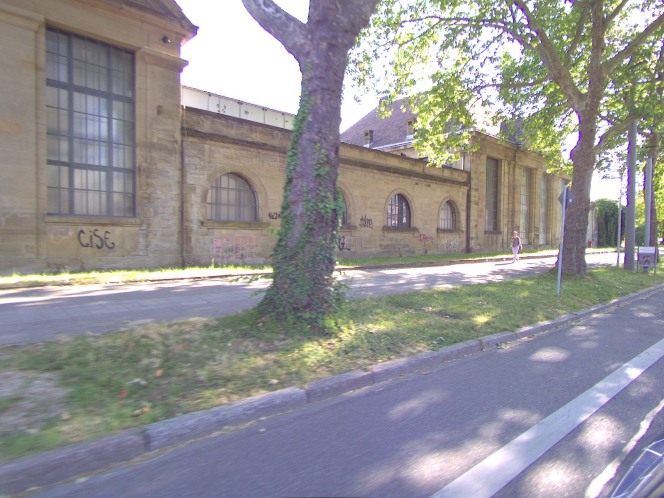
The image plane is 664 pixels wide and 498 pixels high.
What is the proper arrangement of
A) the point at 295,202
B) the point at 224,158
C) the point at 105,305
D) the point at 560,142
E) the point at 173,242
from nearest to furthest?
the point at 295,202 < the point at 105,305 < the point at 173,242 < the point at 224,158 < the point at 560,142

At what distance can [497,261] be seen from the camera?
21.5m

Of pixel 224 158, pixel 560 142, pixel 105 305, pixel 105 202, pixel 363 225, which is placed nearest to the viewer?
pixel 105 305

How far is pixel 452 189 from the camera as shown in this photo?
2618 centimetres

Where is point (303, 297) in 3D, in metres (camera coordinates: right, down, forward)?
(-0.40, 0.65, 5.73)

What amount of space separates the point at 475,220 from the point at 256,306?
24564 millimetres

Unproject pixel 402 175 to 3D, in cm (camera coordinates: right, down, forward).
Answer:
(388, -390, 2267)

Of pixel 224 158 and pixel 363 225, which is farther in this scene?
pixel 363 225

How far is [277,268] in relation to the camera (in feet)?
19.4

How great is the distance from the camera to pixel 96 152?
1263 centimetres

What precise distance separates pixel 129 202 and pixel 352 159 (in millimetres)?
10305

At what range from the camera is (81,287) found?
8.75 m

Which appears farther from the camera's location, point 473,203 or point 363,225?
point 473,203

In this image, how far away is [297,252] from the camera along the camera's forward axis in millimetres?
5848

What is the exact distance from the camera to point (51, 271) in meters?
11.5

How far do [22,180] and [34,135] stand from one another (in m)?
1.26

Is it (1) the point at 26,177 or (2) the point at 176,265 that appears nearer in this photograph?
(1) the point at 26,177

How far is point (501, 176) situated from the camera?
30968 mm

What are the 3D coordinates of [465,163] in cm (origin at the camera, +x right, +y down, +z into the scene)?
(902, -556, 2788)

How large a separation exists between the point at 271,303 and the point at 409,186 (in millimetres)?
18462

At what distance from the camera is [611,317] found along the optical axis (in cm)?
932

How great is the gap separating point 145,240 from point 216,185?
3386 millimetres

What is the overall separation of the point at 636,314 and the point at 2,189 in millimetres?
15911
